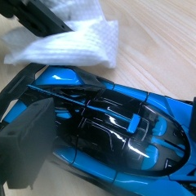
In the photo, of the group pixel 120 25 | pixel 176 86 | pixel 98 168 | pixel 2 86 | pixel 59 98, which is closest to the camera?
pixel 98 168

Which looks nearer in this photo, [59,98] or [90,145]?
[90,145]

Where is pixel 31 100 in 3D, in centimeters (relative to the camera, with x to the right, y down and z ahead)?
(-4.4, 0.2, 12.0)

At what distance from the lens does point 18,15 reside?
13.2cm

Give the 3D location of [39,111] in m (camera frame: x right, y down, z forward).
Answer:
(-0.023, 0.005, 0.072)

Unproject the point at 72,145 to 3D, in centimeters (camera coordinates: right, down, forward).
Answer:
(-1.3, 2.6, 9.8)

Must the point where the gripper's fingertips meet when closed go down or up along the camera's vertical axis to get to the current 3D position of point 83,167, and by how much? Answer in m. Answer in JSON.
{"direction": "down", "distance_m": 0.030}

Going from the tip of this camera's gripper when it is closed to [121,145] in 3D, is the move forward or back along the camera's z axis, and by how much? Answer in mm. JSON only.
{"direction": "back", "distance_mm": 20}

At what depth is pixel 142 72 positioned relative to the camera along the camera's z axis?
0.521 ft

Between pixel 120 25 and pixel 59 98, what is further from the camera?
pixel 120 25

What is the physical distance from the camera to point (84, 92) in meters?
0.113

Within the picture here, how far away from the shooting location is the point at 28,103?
0.120 meters

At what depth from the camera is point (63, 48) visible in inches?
5.08

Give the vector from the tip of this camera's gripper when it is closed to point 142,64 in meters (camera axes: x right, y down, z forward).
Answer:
(0.027, -0.037, 0.053)

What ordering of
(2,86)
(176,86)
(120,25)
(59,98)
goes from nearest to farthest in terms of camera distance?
(59,98)
(176,86)
(2,86)
(120,25)

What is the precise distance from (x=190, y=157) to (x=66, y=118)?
71 millimetres

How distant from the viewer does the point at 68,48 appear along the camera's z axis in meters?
0.129

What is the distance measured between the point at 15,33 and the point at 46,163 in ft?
0.360

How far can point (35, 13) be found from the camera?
132 mm

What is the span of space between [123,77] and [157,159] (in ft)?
0.281

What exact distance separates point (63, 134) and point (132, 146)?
39mm

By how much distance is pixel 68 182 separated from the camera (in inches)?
4.46

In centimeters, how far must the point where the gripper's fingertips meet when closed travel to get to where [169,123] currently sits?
3.0

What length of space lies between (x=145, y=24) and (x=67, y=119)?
156 mm

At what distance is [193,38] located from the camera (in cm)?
17.7

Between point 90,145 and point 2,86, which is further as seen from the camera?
point 2,86
